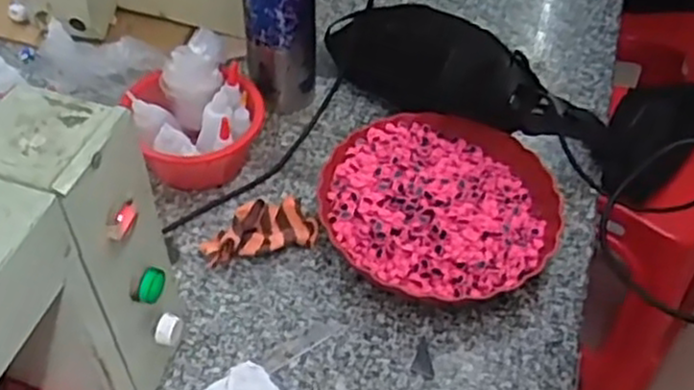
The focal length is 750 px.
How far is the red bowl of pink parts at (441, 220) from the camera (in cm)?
78.4
